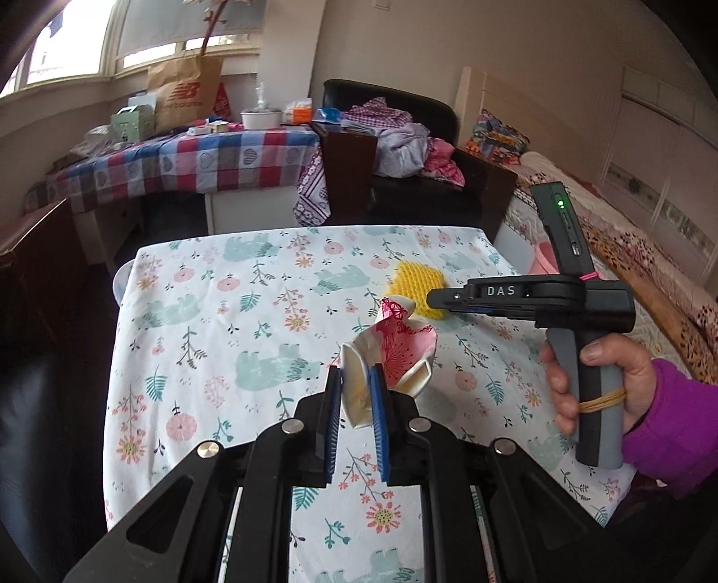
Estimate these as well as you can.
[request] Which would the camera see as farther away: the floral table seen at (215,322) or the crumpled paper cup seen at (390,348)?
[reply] the floral table
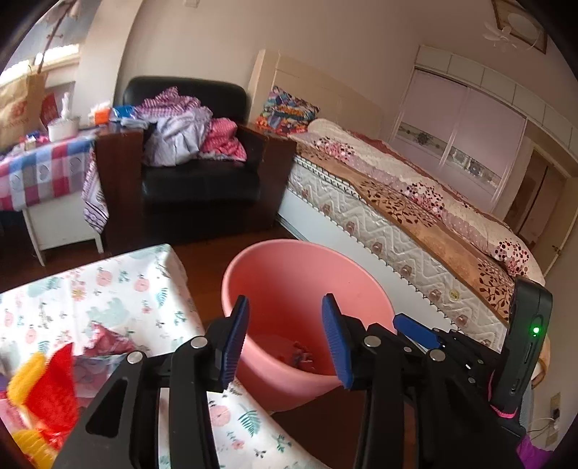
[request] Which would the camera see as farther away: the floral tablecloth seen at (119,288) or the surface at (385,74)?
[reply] the surface at (385,74)
